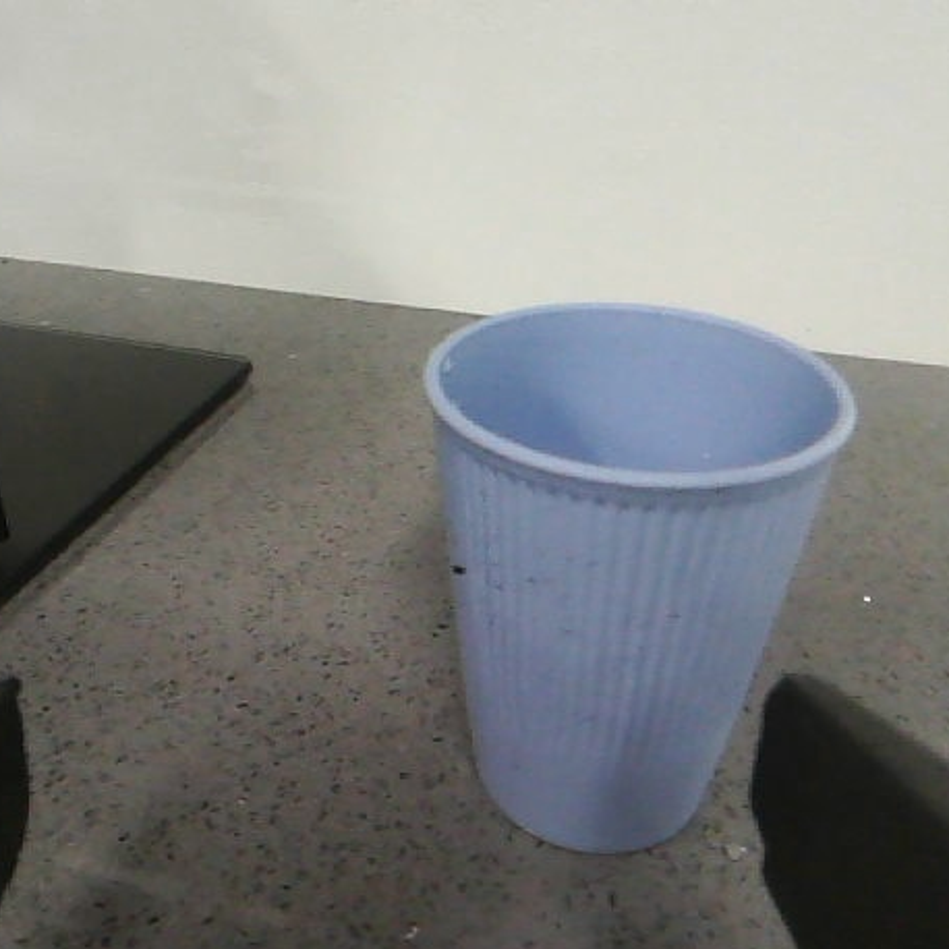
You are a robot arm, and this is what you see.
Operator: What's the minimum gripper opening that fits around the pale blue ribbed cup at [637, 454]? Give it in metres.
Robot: ~0.069 m
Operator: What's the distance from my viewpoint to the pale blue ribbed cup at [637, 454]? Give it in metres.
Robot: ~0.250 m
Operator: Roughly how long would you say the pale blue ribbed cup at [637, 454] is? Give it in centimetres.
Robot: ~12.1 cm
